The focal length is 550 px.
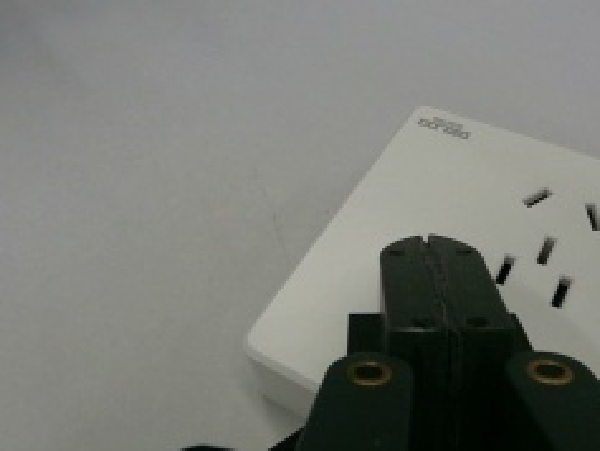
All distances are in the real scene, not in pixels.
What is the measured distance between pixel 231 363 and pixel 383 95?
0.360 ft

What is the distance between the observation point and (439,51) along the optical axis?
0.208 m

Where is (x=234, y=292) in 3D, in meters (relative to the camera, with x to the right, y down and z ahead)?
(-0.017, 0.018, 0.153)

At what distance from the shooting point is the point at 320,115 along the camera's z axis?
7.66 inches

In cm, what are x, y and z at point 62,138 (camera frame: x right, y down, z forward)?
(-8.2, -3.0, 20.8)

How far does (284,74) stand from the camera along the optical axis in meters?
0.212

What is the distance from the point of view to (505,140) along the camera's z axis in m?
0.140

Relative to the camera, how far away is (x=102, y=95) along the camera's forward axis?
0.220 meters

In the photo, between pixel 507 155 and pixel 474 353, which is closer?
pixel 474 353

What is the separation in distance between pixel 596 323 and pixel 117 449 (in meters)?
0.110

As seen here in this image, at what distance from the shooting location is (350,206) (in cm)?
13.5

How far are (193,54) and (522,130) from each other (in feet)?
0.434

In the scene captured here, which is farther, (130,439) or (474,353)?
(130,439)

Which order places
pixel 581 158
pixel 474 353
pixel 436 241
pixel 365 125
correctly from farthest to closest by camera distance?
pixel 365 125 → pixel 581 158 → pixel 436 241 → pixel 474 353

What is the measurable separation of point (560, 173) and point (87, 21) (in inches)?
8.46

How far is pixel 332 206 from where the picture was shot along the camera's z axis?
0.549ft

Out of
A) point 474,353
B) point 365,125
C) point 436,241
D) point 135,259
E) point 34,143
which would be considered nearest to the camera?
point 474,353

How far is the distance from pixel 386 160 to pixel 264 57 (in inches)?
3.95

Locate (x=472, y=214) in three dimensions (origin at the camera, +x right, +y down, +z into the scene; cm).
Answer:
(4.1, -0.3, 12.6)

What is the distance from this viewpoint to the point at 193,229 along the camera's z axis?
0.559 ft

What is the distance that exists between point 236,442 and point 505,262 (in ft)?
0.241

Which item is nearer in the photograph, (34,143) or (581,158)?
(581,158)

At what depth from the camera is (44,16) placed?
10.40 inches
